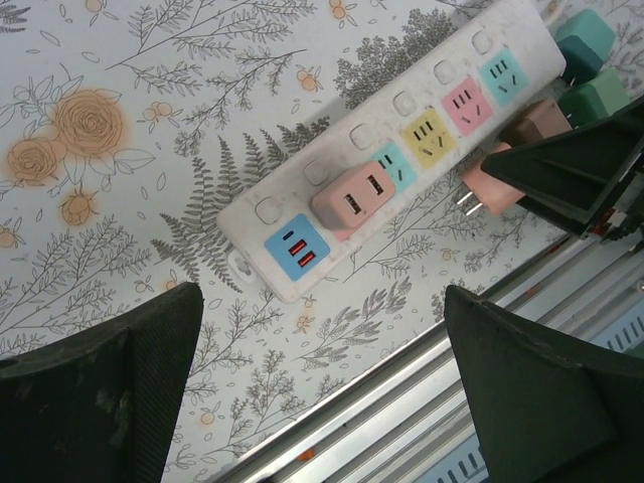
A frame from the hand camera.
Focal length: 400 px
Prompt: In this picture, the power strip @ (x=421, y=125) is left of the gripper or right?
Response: right

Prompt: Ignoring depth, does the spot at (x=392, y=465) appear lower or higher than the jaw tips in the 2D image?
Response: lower

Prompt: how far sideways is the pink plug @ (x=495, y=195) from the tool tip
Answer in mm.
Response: right by 135 millimetres

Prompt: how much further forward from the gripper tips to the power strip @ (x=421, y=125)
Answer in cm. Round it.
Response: 17 centimetres

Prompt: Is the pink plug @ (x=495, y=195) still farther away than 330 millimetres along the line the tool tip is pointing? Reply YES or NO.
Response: NO

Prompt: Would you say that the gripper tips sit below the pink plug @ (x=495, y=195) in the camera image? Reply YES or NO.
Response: YES

